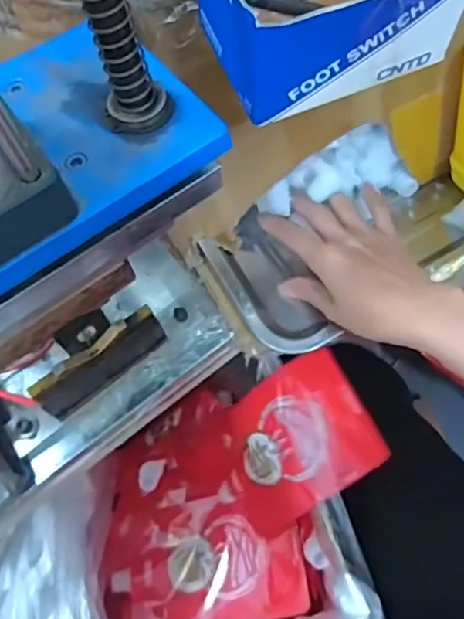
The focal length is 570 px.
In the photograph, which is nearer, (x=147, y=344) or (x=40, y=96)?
(x=40, y=96)

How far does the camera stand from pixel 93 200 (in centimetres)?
25.6

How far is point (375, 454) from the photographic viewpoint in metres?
0.52

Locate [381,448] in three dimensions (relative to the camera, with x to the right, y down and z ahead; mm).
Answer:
(136, 123, 527)

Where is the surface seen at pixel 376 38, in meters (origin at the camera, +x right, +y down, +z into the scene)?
(0.069, -0.130, 0.251)

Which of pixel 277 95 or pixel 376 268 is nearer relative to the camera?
pixel 277 95

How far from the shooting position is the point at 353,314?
40.7 centimetres

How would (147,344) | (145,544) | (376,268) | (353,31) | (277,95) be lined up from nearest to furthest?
(353,31) → (277,95) → (376,268) → (147,344) → (145,544)

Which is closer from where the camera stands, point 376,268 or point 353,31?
point 353,31

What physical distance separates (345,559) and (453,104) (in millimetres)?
396

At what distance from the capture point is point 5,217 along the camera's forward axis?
0.768ft

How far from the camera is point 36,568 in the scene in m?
0.54

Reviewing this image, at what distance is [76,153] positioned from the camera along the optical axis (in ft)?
0.88

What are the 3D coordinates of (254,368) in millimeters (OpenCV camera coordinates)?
(24, 56, 581)

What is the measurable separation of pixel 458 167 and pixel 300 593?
441mm

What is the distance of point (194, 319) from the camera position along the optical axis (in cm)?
47.7

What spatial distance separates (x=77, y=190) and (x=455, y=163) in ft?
1.16

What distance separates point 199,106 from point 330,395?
348mm

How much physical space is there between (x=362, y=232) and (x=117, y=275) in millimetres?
189

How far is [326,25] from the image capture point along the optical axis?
23.5cm

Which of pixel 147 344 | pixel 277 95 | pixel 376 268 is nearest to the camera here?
pixel 277 95

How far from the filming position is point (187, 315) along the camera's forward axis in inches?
18.74

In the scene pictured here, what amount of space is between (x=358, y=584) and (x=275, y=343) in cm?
22.1
